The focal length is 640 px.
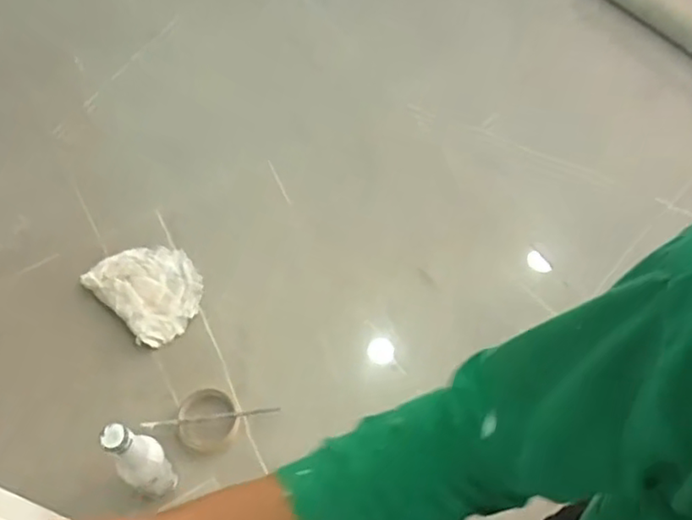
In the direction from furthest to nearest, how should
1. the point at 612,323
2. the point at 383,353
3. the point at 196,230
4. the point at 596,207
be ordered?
1. the point at 596,207
2. the point at 196,230
3. the point at 383,353
4. the point at 612,323

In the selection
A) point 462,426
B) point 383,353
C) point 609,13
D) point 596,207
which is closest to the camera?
point 462,426

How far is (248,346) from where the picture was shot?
0.947 m

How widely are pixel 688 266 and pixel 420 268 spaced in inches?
33.34

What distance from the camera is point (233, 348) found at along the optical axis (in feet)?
3.097

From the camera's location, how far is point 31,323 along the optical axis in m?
0.916

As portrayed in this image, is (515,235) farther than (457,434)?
Yes

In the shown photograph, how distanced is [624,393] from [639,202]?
3.288 feet

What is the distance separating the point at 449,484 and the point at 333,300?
1.866 ft

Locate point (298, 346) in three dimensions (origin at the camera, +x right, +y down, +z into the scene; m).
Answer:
(-0.071, 0.128, 0.953)

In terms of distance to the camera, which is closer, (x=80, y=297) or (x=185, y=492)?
(x=185, y=492)

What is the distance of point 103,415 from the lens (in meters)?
0.918

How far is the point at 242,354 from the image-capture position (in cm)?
93.8

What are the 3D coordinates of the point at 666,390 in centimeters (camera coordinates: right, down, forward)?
(12.6, 5.1, 25.3)

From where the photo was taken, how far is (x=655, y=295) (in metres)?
0.252

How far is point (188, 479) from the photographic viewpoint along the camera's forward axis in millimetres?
846

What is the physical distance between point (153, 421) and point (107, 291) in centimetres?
21.6

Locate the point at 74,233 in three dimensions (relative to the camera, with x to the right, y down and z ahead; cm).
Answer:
(-53.9, -5.3, 128.2)

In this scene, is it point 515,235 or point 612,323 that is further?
point 515,235

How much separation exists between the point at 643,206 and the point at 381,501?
961mm

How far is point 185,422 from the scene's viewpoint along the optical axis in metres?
0.876

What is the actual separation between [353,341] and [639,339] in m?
0.714

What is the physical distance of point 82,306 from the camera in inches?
38.25
